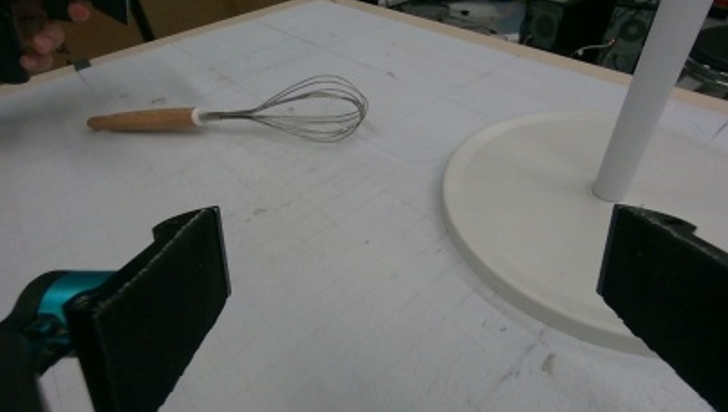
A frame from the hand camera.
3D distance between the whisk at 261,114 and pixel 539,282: 290 mm.
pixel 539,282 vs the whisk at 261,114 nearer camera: Pixel 539,282.
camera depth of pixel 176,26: 1788 mm.
